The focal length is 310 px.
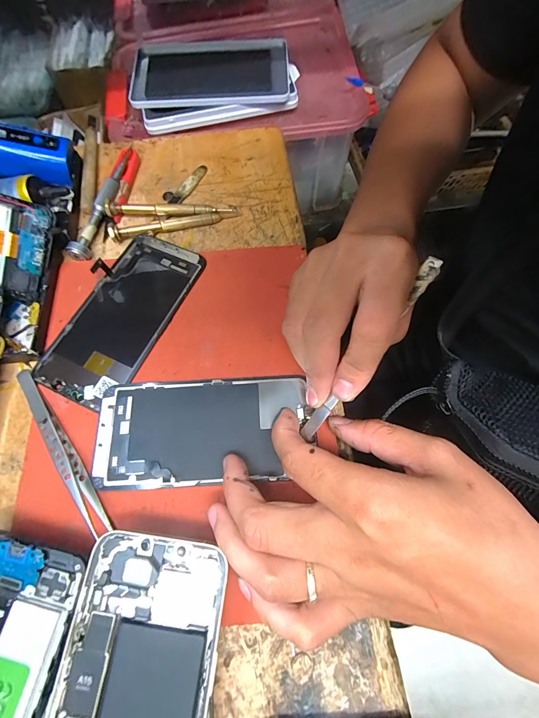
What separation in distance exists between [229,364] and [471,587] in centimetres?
17.2

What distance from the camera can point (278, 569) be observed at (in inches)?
5.62

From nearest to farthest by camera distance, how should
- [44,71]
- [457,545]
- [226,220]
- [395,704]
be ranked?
[457,545] < [395,704] < [226,220] < [44,71]

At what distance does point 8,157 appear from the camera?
0.825ft

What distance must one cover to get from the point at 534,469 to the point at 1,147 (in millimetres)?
454

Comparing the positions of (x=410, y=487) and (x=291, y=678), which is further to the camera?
(x=291, y=678)

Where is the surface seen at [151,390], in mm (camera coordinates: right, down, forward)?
(-81, 22, 215)

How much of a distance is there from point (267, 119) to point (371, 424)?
0.38 metres

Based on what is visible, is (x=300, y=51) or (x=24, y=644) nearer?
(x=24, y=644)

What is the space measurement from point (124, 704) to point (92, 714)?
0.045 ft

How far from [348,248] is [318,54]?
0.41 meters

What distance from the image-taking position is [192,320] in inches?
9.29

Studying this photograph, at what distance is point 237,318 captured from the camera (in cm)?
23.9

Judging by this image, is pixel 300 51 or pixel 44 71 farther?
pixel 44 71

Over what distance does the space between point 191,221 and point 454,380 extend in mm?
247

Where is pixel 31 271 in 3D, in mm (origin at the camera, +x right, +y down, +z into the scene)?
(-176, -65, 233)

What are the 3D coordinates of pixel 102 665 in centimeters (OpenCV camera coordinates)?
(-7.7, 14.2, 14.6)

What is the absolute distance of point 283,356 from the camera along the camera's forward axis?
0.739ft

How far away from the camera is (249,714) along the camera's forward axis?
0.523 ft

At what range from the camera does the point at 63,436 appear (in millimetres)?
205

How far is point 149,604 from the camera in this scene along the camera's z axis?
0.507 ft

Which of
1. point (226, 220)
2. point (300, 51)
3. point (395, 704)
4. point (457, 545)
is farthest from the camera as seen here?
point (300, 51)

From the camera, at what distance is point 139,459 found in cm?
19.9
